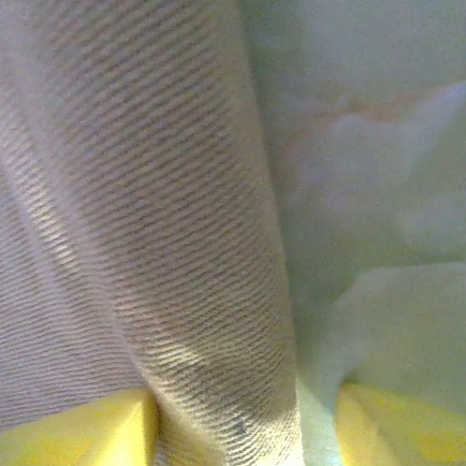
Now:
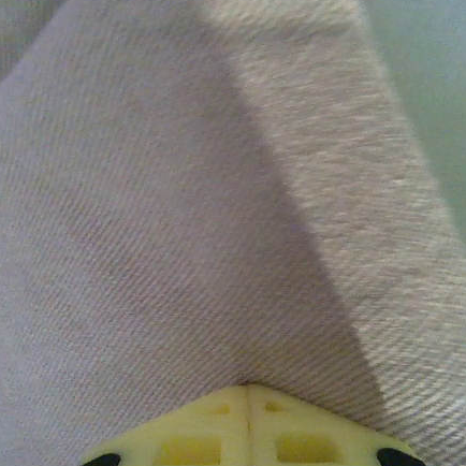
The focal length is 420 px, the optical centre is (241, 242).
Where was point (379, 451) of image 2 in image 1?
on the gripper
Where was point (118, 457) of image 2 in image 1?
on the gripper
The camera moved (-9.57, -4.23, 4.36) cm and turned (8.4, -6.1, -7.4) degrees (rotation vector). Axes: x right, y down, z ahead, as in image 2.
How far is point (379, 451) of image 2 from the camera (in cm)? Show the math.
Match in image 1: it moves with the camera, so can't triangulate
Depth: about 6.4 cm
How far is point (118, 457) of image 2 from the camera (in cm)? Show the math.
Match in image 1: it moves with the camera, so can't triangulate
Depth: about 6.2 cm
